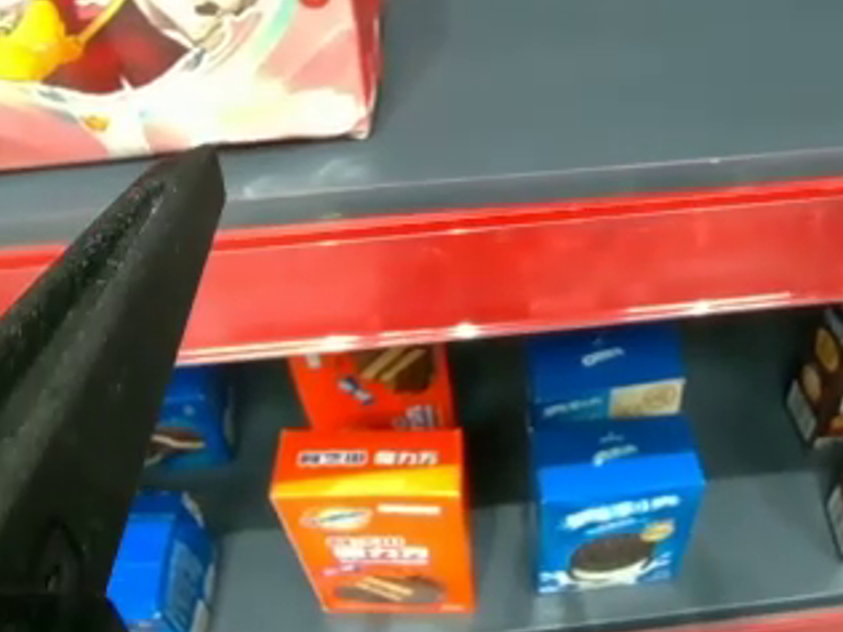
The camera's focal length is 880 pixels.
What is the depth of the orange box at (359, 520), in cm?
47.7
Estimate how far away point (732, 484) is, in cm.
62.8
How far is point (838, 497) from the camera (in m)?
0.597
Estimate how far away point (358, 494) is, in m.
0.459
